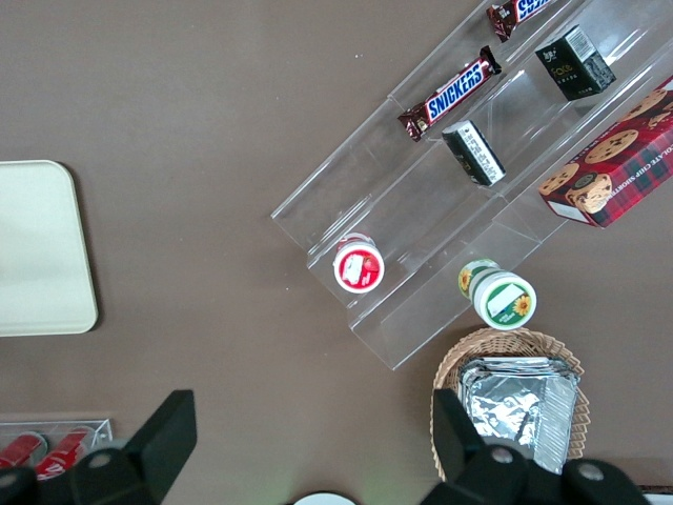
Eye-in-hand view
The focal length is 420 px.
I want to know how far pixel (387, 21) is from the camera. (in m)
The camera is 0.540 metres from pixel (387, 21).
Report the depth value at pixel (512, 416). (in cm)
Its depth is about 59.1 centimetres.
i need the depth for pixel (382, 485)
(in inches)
The depth is 27.7 inches.
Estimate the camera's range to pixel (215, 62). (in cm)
54.8 centimetres.
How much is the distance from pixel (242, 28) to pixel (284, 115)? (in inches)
Looks like 4.6 inches.
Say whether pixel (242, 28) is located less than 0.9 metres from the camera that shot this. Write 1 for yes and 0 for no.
1
